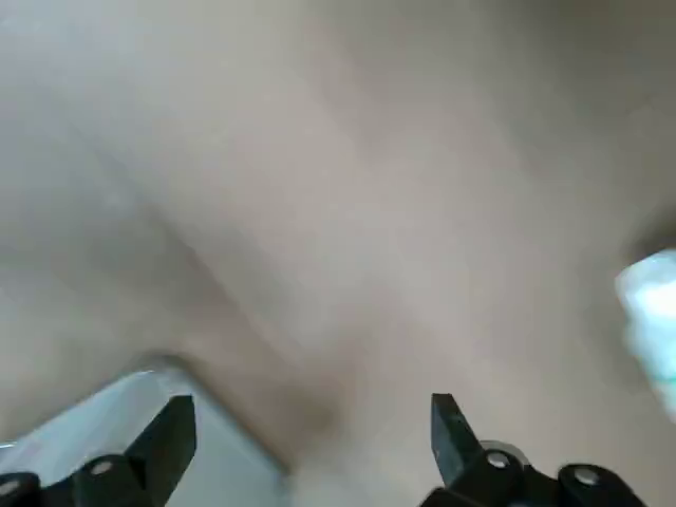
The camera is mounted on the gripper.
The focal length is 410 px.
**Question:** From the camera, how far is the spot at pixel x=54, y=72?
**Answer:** Around 23.2 centimeters.

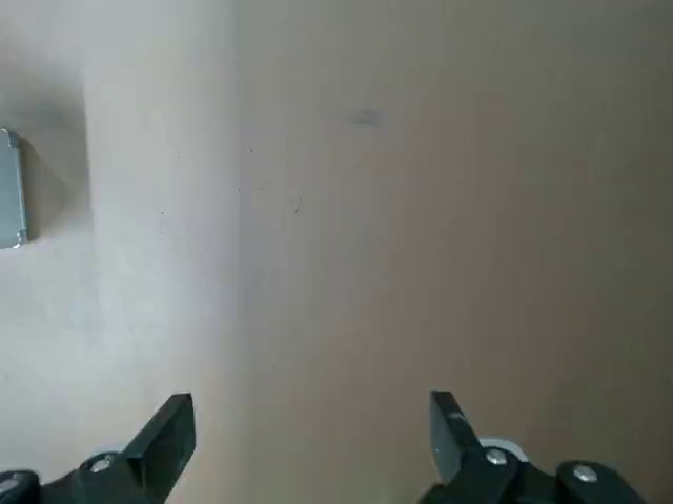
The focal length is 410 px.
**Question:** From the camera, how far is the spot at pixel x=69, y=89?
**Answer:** Around 55.4 centimeters.

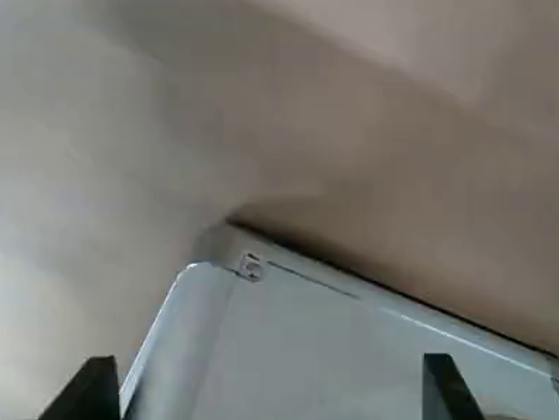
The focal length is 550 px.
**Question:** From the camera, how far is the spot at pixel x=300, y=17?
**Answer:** Around 13.7 centimeters.

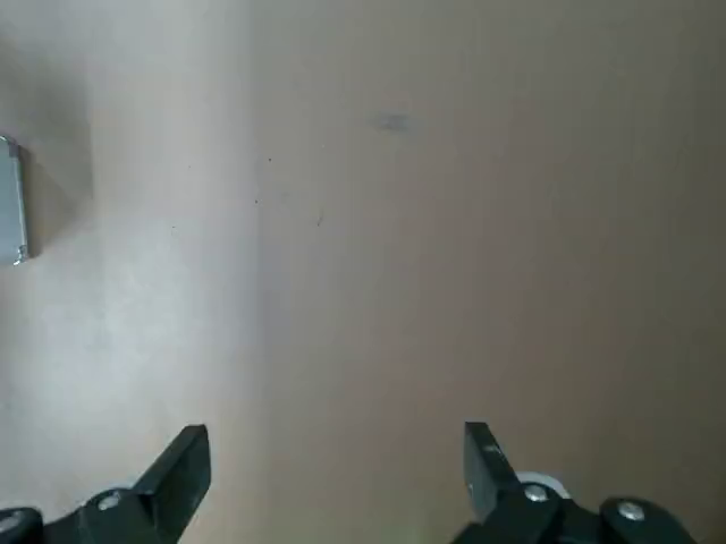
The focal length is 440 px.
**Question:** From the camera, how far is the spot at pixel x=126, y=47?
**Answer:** Around 54.2 centimeters.

